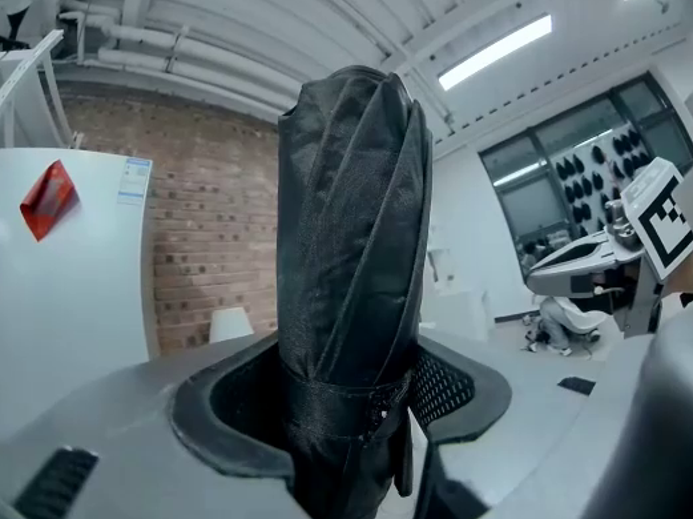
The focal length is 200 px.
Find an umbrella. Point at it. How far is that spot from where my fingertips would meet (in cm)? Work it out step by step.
Where the fingertips would meet: at (351, 324), depth ≈ 11.0 cm
Umbrella: at (354, 139), depth ≈ 7.5 cm
Forward = object depth - fingertip depth = 7.5 - 11.0 = -3.5 cm
Right of the fingertips ≈ -0.1 cm
Down from the fingertips ≈ -9.0 cm
Straight-line distance = √(forward² + right² + down²) = √((-3.5)² + (-0.1)² + (-9.0)²) = 9.7 cm
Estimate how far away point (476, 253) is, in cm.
243.9
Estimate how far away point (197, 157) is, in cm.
104.4
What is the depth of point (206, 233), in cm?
98.4
